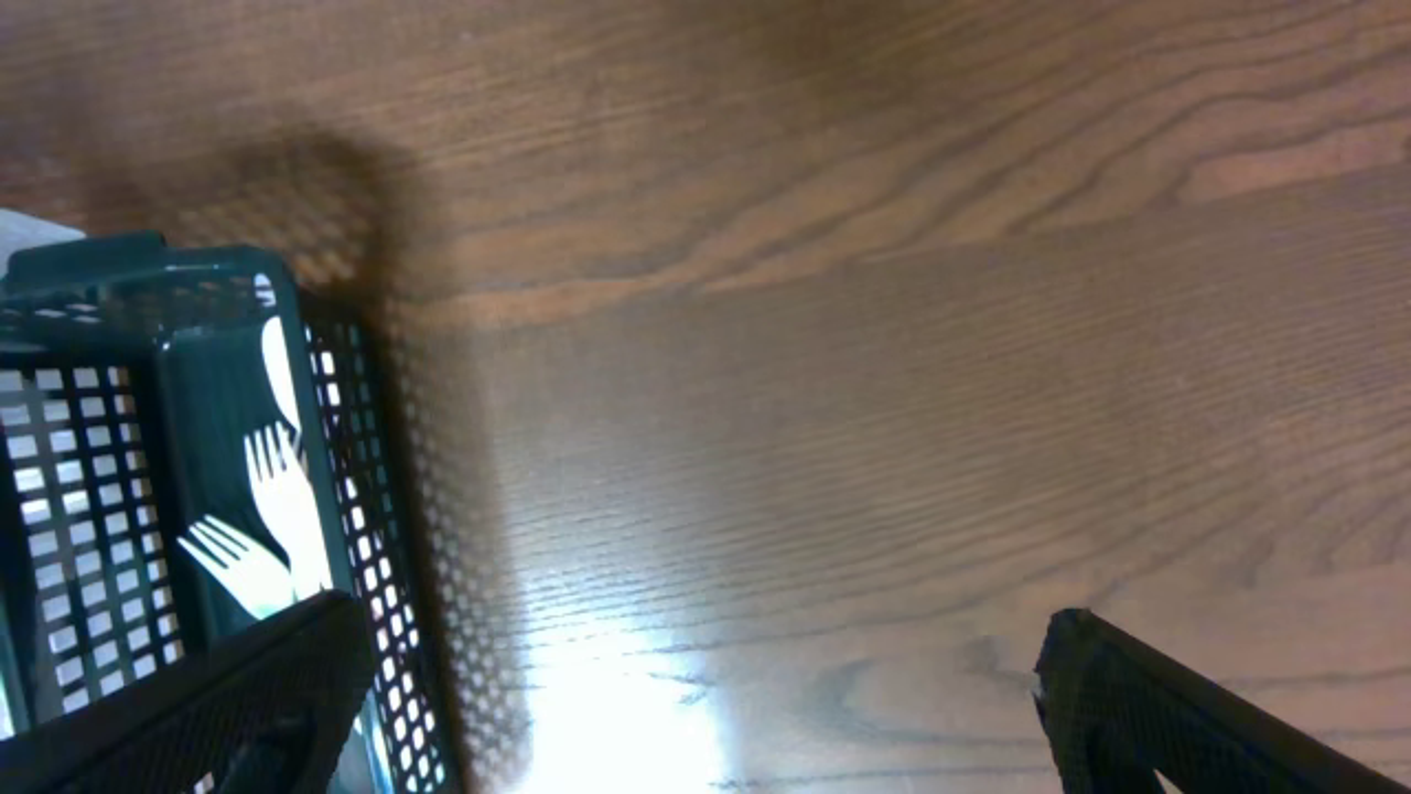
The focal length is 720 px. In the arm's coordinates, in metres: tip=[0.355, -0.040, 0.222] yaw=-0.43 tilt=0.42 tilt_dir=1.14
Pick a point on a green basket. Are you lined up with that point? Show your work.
Green basket: at (135, 387)
Going straight down, the gripper lands at: (702, 464)
Error right in the picture ≈ -0.250 m
Error up in the picture ≈ 0.034 m
Picture right, in the arm's axes = (cos(yaw), sin(yaw)) = (cos(-0.43), sin(-0.43)) = (0.909, -0.417)
Picture up, in the arm's axes = (-sin(yaw), cos(yaw)) = (0.417, 0.909)
Move = error right × picture right + error up × picture up = -0.250 × (0.909, -0.417) + 0.034 × (0.417, 0.909) = (-0.213, 0.135) m
New position = tip + move = (0.355, -0.040) + (-0.213, 0.135) = (0.142, 0.095) m
Distance to move = √((-0.213)² + 0.135²) = 0.252 m
Lined up (within 0.02 m)? 0.252 ≥ 0.02, so no
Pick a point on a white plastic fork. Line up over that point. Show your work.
White plastic fork: at (237, 561)
Going straight down, the gripper lands at: (702, 464)
Error right in the picture ≈ -0.208 m
Error up in the picture ≈ -0.044 m
Picture right, in the arm's axes = (cos(yaw), sin(yaw)) = (cos(-0.43), sin(-0.43)) = (0.909, -0.417)
Picture up, in the arm's axes = (-sin(yaw), cos(yaw)) = (0.417, 0.909)
Move = error right × picture right + error up × picture up = -0.208 × (0.909, -0.417) + (-0.044) × (0.417, 0.909) = (-0.207, 0.047) m
New position = tip + move = (0.355, -0.040) + (-0.207, 0.047) = (0.148, 0.007) m
Distance to move = √((-0.207)² + 0.047²) = 0.212 m
Lined up to begin with (within 0.02 m)? 0.212 ≥ 0.02, so no
